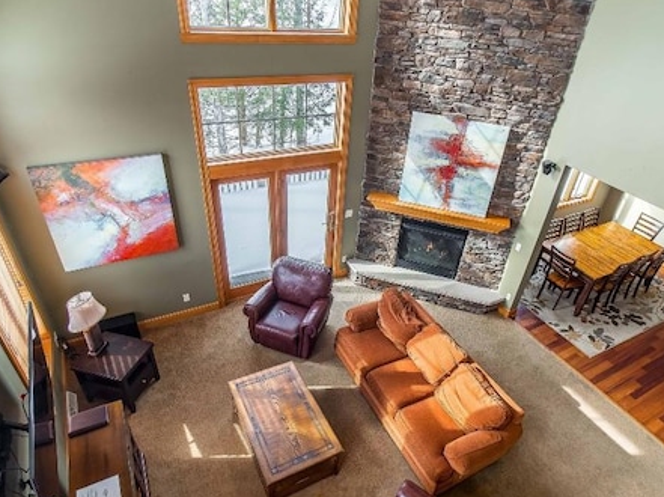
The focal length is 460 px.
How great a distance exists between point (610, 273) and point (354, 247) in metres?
3.72

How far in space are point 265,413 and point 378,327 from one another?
1.73 meters

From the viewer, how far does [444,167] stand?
19.3 feet

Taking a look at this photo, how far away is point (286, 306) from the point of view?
5680 millimetres

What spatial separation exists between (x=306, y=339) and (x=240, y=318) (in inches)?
47.9

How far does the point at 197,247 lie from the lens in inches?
222

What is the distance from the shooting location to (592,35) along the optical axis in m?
4.74

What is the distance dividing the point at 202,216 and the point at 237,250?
83 centimetres

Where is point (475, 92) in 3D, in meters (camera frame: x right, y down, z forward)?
(1.70, -1.83, 5.42)

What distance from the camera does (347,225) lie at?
6.49m

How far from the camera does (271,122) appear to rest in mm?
5469

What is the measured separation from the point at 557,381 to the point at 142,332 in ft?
16.9

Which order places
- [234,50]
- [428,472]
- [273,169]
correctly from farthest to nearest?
[273,169]
[234,50]
[428,472]

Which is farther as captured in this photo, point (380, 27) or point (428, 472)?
point (380, 27)

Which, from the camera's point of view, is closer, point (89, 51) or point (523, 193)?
point (89, 51)

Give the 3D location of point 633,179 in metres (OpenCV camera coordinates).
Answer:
(3.06, -0.69, 4.53)

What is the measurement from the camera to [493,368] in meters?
5.52

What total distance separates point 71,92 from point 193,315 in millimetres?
2897

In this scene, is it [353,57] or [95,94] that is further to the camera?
[353,57]

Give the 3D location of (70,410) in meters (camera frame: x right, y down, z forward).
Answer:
(-2.59, 1.61, 4.58)

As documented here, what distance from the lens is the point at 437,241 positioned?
645 cm

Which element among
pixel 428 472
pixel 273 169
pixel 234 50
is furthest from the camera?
pixel 273 169

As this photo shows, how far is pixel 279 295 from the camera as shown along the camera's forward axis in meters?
5.79
